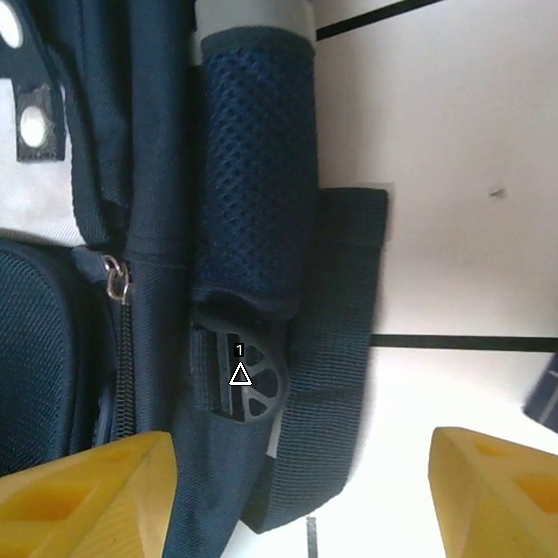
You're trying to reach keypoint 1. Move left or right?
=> left
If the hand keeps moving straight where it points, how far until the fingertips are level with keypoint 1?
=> about 1.3 inches
